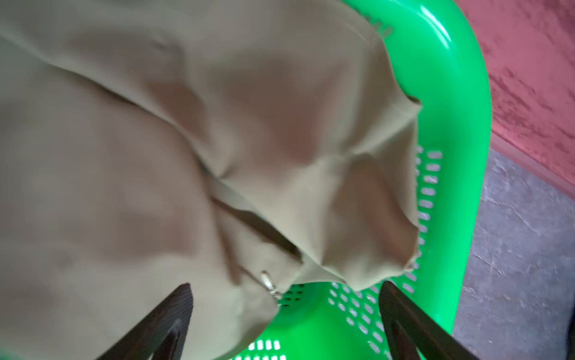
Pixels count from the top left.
Going by the picture, should the green basket at (451, 140) be shifted left or right to make it less off-centre? Answer in JSON.
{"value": "left"}
If this photo were printed and then turned round through a full circle, which side would the crumpled olive skirt at (156, 156) be on, left or right? Answer in JSON.
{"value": "left"}
If only the gripper can be moved, which way, left or right, should it go in the camera image to line up with the crumpled olive skirt at (156, 156)? Answer in JSON.
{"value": "left"}
